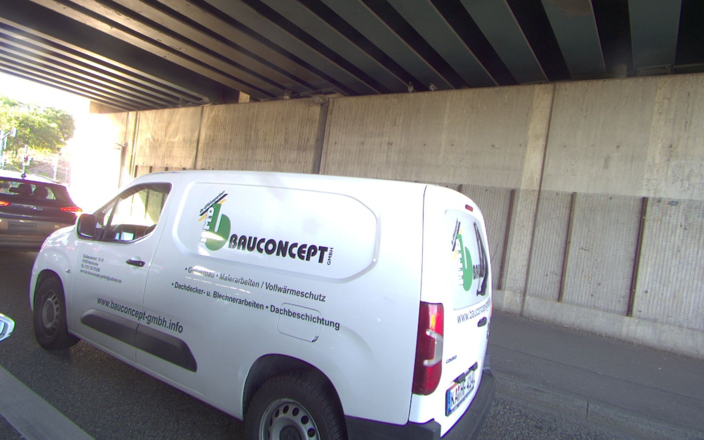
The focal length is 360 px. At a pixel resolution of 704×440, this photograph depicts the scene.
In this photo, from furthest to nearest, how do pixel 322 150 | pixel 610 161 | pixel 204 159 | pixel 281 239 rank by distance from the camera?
pixel 204 159
pixel 322 150
pixel 610 161
pixel 281 239

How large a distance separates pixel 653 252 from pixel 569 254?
1230 millimetres

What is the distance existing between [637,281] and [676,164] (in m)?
1.99

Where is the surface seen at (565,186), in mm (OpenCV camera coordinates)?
(4019, -793, 6861)

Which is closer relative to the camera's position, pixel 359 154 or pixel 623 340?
pixel 623 340

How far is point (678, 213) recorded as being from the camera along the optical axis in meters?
6.01

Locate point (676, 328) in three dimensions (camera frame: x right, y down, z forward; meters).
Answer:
(5.30, 1.56, 5.94)

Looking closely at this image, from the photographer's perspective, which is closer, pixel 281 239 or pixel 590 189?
pixel 281 239

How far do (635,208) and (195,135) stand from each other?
12722 mm

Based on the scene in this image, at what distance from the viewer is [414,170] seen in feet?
27.7

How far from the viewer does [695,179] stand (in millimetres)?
5943

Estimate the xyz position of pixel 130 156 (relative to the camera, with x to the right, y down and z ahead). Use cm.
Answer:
(-924, -293, 1500)

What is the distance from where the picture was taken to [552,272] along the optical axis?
6.90 meters

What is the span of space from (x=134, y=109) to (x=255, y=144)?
9517 millimetres

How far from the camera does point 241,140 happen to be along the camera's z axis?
11.6 meters

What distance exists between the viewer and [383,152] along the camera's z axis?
890 centimetres

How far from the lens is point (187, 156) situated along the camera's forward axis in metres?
13.0

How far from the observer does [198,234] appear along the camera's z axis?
2538 mm

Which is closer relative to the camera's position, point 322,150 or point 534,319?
point 534,319

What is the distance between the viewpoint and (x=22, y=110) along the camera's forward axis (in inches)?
2091

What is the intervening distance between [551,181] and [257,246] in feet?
21.6

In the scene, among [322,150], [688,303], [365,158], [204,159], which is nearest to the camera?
[688,303]

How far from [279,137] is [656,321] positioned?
9.57 m
